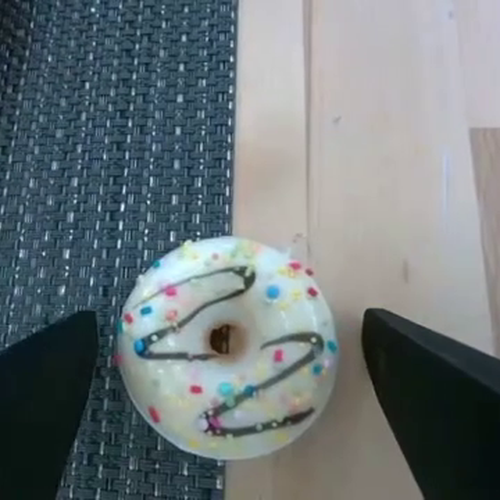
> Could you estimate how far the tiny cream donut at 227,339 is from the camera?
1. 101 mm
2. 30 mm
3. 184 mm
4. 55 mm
1
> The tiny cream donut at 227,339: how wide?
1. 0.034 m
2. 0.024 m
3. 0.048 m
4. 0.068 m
3
